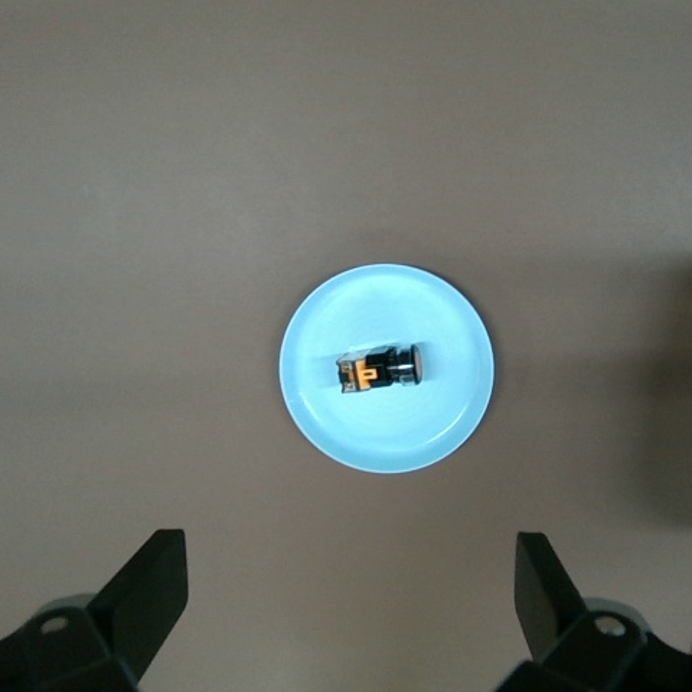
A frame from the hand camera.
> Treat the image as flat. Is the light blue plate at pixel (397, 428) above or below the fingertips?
above
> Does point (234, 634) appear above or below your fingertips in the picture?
below
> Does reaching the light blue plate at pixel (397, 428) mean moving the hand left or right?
right
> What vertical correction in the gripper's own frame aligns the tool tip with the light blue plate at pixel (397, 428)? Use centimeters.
down: 3.7 centimetres
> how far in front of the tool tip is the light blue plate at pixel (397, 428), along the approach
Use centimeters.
34.0 centimetres
